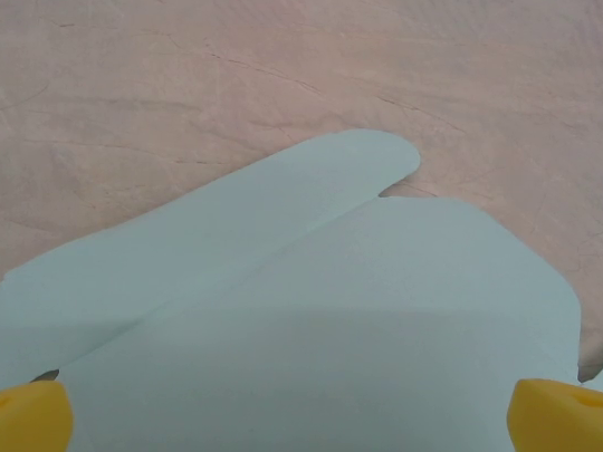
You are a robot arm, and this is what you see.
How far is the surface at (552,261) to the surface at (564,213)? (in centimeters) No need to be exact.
3 centimeters
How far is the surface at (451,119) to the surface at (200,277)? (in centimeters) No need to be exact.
16 centimeters
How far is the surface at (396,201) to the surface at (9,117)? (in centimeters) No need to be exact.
20 centimeters
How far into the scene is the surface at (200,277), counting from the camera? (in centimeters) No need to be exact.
The surface at (200,277) sits about 17 centimeters away.
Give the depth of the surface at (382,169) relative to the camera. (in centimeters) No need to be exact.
Around 21 centimeters.
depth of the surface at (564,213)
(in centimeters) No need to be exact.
It's about 21 centimeters away.
